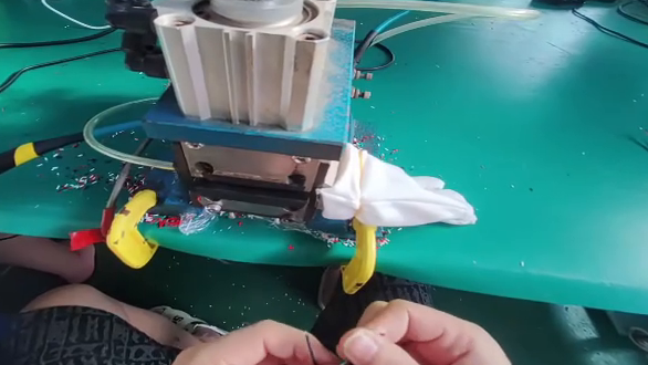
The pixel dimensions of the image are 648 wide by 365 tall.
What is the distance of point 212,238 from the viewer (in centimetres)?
26.6

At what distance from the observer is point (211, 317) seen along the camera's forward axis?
0.953 meters

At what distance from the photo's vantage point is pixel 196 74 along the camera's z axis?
0.106 m

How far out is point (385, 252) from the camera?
27.5 cm

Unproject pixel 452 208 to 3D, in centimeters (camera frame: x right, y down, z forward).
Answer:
(8.2, 2.0, 24.0)

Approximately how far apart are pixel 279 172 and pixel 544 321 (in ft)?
3.892

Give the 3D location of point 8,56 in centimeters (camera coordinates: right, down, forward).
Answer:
(-39.7, -20.8, 37.0)

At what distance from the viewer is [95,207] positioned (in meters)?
0.302

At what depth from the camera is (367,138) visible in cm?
33.0

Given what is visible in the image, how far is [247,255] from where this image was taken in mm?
271

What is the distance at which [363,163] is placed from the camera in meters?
0.220

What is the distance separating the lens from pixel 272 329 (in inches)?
8.37

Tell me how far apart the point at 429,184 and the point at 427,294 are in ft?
0.957

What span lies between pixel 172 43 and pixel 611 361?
56.76 inches

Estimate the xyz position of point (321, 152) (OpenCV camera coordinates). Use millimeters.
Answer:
(-1, -16, 135)
